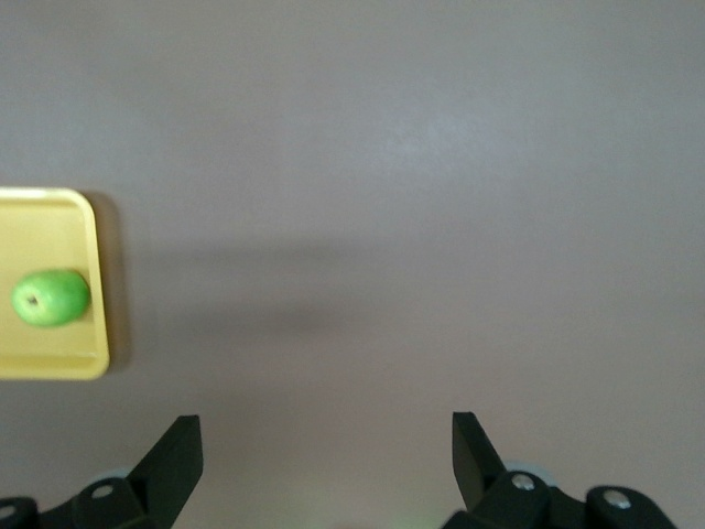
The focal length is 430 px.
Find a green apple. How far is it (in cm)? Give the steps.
Position in the image: (50, 298)
Edges: (47, 270), (54, 325)
Size in the image = sqrt((54 - 47)^2 + (325 - 270)^2) = 55 px
Actual size: about 7.3 cm
Distance from the camera = focal length * actual size / size in the image = 430 * 7.3 / 55 = 57.1 cm
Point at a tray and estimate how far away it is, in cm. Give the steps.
Position in the image: (47, 225)
Edges: (54, 189), (54, 378)
Size in the image = 378 - 189 = 189 px
Actual size: about 26.4 cm
Distance from the camera = focal length * actual size / size in the image = 430 * 26.4 / 189 = 60.1 cm
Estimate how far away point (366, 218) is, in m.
0.57
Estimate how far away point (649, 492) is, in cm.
63.9
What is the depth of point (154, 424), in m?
0.64
